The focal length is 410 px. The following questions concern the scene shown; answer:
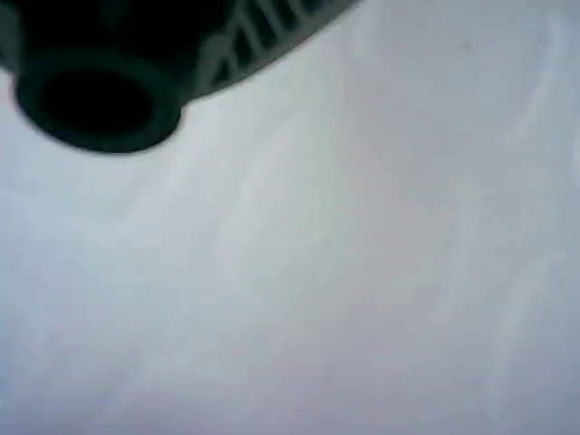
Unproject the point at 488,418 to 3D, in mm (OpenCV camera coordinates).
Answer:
(117, 125, 256)

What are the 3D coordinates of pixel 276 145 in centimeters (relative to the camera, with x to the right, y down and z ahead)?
(-1.2, -3.6, 20.2)

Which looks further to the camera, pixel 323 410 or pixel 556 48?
pixel 323 410

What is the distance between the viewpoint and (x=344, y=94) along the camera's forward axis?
193 millimetres

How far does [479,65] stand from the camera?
18.8cm

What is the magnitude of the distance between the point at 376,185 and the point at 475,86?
0.06 m

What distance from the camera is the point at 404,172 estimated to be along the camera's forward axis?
205 millimetres

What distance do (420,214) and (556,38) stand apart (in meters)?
0.10

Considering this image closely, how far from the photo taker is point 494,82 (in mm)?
190

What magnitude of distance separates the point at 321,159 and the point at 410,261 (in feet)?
0.24

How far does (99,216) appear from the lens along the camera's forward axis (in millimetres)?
217

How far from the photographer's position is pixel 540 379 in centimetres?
24.5

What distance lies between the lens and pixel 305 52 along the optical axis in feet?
0.61

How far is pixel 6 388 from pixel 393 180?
27.0 cm

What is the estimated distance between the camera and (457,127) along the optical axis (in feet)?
0.65

